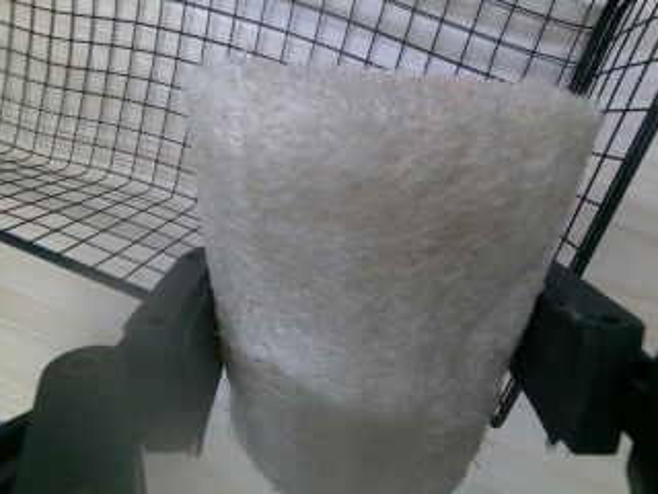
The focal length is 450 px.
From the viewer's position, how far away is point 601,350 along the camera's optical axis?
0.068 meters

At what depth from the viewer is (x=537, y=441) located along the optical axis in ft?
0.720

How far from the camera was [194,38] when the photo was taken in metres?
0.211

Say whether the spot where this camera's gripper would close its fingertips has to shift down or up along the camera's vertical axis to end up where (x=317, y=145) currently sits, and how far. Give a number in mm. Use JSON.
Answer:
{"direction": "up", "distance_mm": 18}

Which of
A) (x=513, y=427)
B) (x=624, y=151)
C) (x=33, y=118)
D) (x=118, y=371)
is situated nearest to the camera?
(x=118, y=371)

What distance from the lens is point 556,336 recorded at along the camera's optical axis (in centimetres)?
7.6

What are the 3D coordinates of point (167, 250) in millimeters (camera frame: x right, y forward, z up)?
(-89, 244, -2)

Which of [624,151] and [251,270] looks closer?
[251,270]

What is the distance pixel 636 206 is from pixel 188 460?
277 mm

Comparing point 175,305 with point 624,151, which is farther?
point 624,151

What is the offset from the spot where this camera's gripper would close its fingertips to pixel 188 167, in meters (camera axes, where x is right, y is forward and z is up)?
(-0.079, 0.116, 0.047)

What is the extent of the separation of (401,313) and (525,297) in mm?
21

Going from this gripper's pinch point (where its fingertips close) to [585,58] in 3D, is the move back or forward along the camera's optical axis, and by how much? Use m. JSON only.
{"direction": "forward", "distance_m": 0.061}

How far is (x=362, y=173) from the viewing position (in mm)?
52

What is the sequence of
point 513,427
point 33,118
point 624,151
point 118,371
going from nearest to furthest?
point 118,371, point 624,151, point 513,427, point 33,118

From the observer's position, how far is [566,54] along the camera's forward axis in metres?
0.177

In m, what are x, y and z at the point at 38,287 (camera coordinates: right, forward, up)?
(-0.182, 0.274, -0.025)

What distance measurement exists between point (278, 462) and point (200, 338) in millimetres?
28

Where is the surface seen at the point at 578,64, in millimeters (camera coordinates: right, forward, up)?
(97, 175, 71)

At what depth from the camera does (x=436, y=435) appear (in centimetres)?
7.7

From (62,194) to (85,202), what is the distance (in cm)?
1.6

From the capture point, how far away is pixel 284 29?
0.200m

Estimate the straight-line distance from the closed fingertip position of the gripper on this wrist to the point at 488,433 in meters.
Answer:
0.160

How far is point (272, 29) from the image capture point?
0.661 feet

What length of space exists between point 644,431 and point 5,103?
12.33 inches

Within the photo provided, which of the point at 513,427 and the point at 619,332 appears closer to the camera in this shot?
the point at 619,332

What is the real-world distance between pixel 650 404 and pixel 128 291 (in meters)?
0.150
